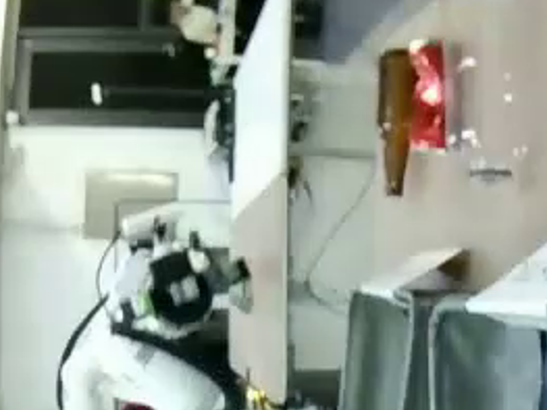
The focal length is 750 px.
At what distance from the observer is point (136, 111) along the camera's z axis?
650.4 cm

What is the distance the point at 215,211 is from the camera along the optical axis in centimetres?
646.1

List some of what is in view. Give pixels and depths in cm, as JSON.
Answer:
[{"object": "red can", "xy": [433, 96], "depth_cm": 85.9}]

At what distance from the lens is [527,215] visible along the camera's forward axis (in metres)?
0.691

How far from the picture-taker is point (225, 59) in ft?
18.853

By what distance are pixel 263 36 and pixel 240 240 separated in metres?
0.776

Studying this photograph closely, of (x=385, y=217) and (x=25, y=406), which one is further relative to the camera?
(x=25, y=406)

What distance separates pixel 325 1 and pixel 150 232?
443.9cm

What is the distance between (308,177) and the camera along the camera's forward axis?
2382mm

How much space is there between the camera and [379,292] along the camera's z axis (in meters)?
0.868

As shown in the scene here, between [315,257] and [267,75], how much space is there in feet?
1.974

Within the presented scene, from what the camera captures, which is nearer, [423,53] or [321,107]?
[423,53]

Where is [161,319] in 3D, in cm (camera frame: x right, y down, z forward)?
(-13.5, 13.6, 89.7)

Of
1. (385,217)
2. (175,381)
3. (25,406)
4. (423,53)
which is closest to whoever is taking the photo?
(423,53)

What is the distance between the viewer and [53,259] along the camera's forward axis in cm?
606.4

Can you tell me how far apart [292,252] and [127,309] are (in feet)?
4.405

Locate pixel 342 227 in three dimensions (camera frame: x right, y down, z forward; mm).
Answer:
(203, 66, 2241)

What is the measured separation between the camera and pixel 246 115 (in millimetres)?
2747
